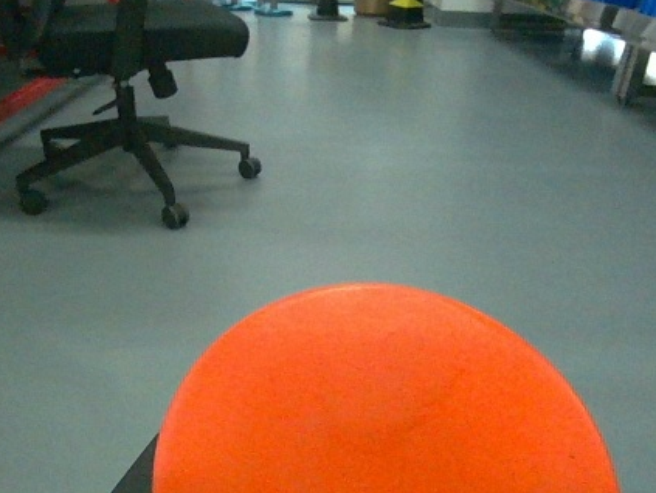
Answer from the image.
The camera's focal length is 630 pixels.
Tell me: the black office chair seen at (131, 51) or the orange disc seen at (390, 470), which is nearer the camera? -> Should be the orange disc.
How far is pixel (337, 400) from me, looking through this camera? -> It's 0.064 metres away.
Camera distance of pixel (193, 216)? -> About 1.524 metres.
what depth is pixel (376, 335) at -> Around 0.068 metres.
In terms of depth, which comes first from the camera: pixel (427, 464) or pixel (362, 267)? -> That would be pixel (427, 464).
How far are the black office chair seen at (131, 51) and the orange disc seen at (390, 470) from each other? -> About 1.395 metres.
